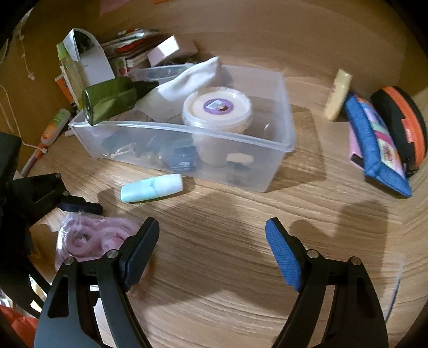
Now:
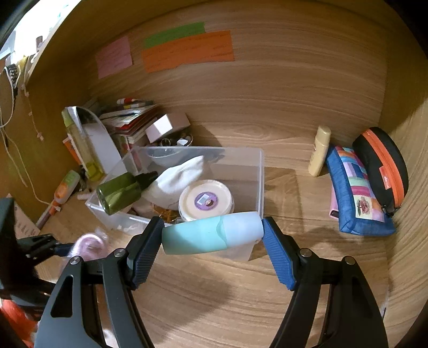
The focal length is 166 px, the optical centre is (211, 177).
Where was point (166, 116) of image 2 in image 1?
[172, 37]
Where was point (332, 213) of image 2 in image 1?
[353, 157]
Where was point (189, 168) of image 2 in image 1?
[199, 71]
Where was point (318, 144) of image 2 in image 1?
[338, 85]
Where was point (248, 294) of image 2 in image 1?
[264, 236]
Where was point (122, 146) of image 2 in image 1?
[119, 71]
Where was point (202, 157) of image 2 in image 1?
[216, 58]
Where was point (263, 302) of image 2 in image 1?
hidden
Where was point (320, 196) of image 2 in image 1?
[337, 139]
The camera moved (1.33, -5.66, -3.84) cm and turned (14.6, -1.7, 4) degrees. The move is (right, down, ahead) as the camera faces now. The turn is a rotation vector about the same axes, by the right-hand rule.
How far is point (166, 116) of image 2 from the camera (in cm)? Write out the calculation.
In image 1: (172, 37)
Lens distortion: too large to triangulate
Depth ~ 29.1 cm
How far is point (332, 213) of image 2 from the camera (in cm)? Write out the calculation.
In image 1: (353, 157)
Lens distortion: too large to triangulate
Depth ~ 20.9 cm
